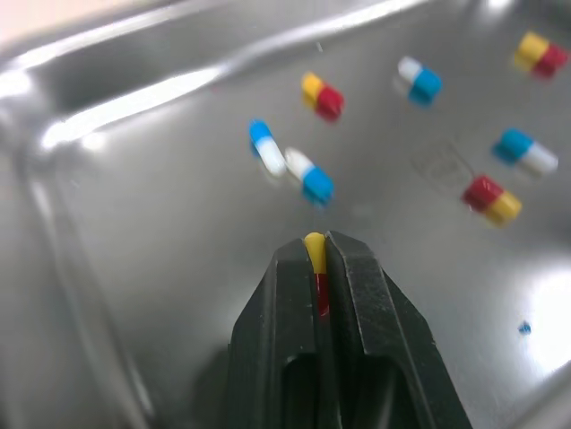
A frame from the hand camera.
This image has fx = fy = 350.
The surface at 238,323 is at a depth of 7.0 centimetres.
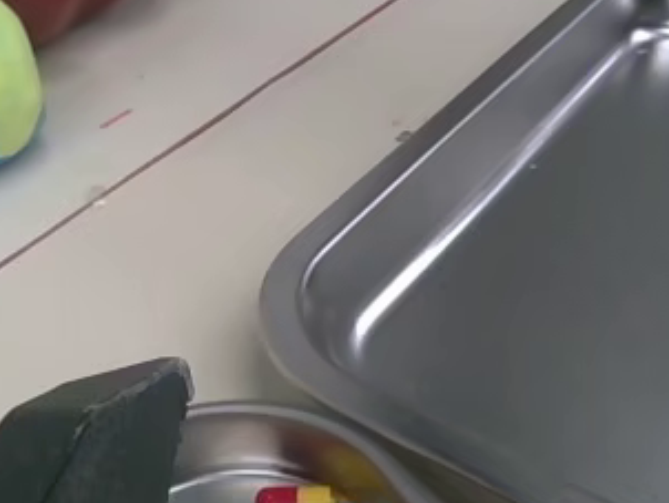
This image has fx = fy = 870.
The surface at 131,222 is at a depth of 30.4 centimetres.
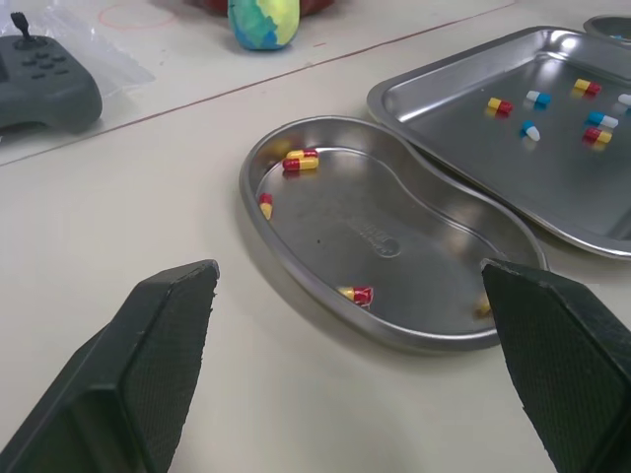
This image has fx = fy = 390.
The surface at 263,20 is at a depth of 34.0 centimetres.
